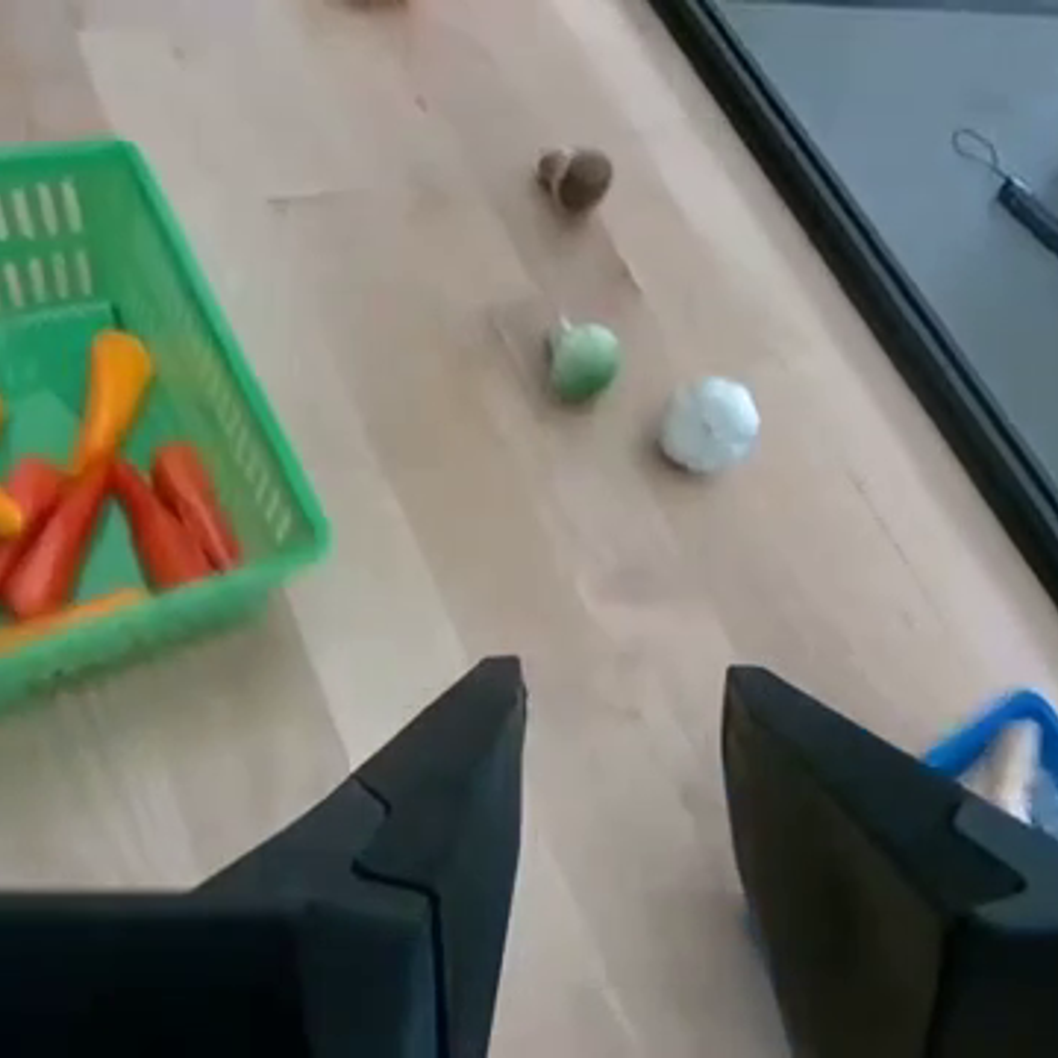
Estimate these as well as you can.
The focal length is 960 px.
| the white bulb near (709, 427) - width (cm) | 3.4 |
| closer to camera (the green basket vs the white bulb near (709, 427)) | green basket |
